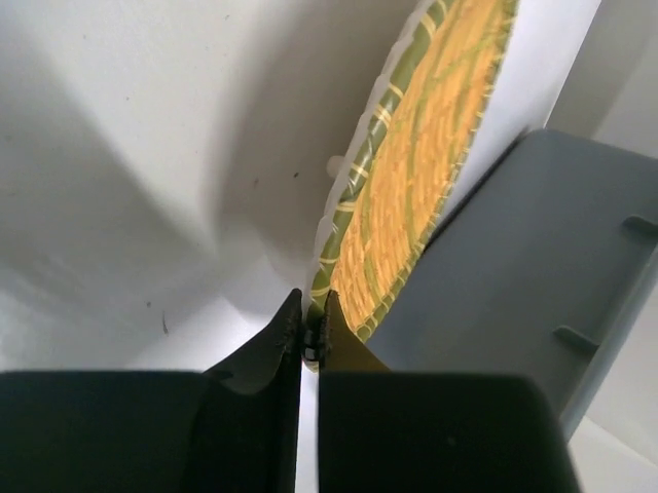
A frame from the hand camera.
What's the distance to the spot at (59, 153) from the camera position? Looks like 7.8 cm.
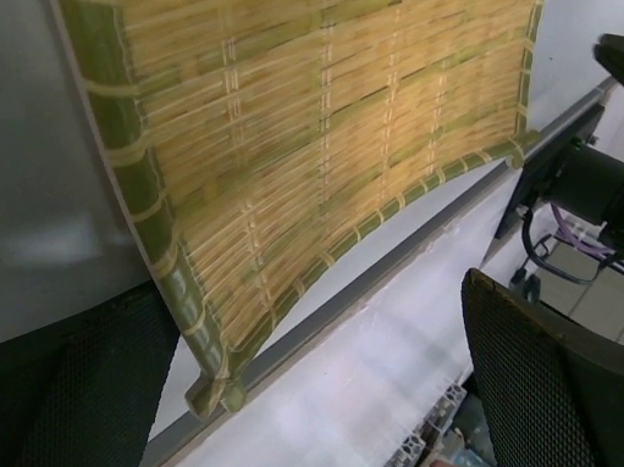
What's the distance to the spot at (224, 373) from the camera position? Looks like 14.7 cm.
